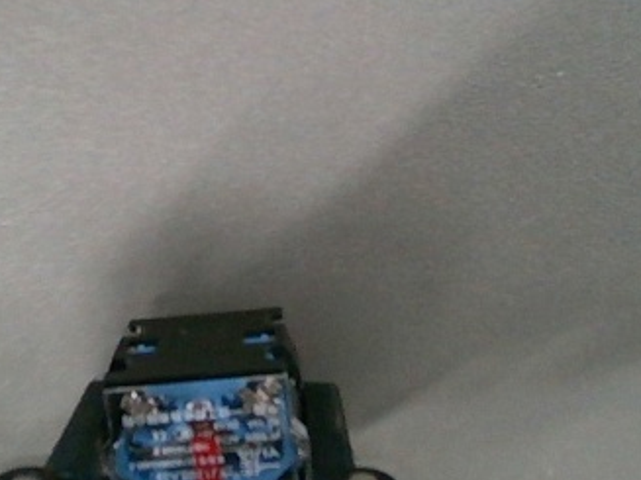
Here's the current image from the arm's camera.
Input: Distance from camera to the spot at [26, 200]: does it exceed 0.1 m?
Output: Yes.
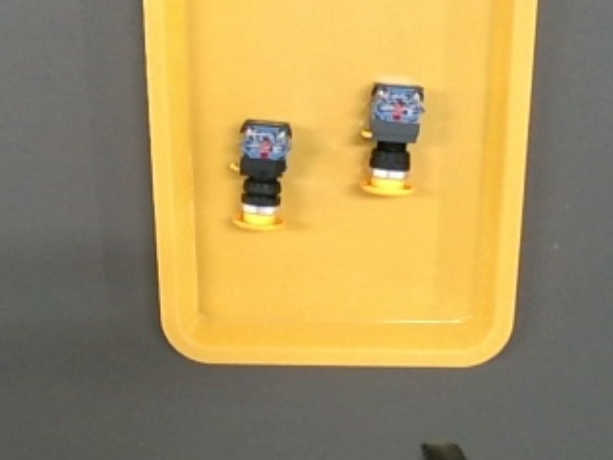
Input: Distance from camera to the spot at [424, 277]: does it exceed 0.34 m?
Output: Yes.
